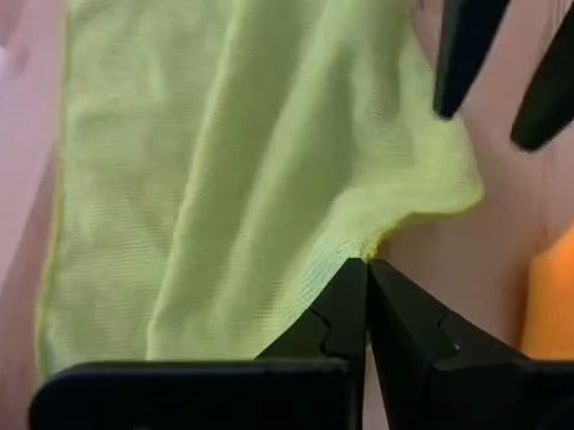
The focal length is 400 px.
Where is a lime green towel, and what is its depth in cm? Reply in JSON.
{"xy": [259, 147], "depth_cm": 21.3}
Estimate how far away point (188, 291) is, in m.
0.194
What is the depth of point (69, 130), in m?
0.212
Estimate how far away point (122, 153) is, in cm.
21.0
